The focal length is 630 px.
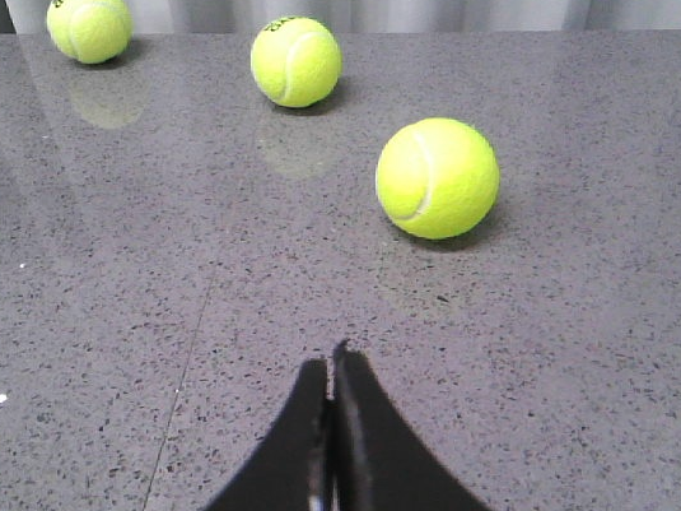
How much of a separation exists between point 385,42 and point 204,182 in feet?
0.876

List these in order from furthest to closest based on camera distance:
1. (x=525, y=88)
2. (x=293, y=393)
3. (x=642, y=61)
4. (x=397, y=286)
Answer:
(x=642, y=61) > (x=525, y=88) > (x=397, y=286) > (x=293, y=393)

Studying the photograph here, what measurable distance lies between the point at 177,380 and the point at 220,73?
330 millimetres

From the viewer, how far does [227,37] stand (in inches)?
23.48

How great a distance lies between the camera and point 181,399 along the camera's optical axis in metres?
0.279

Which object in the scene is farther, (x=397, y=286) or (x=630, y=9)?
(x=630, y=9)

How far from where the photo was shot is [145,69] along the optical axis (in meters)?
0.542

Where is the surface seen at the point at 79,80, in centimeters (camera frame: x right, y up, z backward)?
(-22.2, 14.9, -52.6)

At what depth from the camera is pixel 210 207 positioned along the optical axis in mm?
388

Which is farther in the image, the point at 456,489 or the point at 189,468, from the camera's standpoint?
the point at 189,468

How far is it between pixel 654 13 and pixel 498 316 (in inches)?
17.75

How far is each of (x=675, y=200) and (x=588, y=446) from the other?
0.646 ft

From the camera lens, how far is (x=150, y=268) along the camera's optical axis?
345 millimetres

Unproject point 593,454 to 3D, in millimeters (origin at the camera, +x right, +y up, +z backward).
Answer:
(102, -80, -260)

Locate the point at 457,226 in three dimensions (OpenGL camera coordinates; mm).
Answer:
(63, 16, -338)

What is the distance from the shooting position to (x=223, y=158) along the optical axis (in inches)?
16.96

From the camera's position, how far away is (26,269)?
0.345 meters

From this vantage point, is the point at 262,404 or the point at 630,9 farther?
the point at 630,9

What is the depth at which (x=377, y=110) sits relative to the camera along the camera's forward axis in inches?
19.03

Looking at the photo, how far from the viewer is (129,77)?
532mm

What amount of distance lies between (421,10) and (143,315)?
42.5 centimetres

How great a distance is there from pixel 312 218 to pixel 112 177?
0.143 metres

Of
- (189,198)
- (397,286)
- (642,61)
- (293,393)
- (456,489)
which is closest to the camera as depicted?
(456,489)
